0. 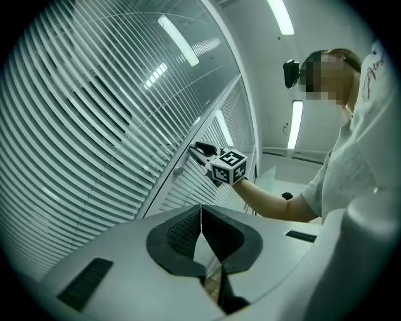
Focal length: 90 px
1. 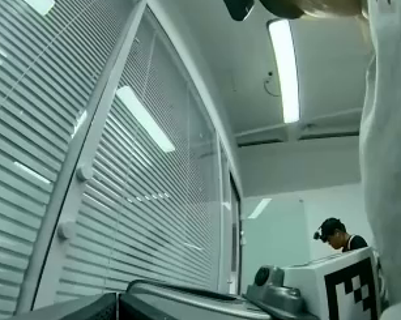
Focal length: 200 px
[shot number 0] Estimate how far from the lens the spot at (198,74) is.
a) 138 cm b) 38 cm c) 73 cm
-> b
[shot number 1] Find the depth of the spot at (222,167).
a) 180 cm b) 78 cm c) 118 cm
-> a
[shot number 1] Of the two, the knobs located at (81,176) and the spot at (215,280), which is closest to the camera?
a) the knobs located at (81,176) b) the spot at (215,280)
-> a
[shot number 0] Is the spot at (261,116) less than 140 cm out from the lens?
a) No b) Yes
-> a
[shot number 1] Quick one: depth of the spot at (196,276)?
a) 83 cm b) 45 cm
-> a
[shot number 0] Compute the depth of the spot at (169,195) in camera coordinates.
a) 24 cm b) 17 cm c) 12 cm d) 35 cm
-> d
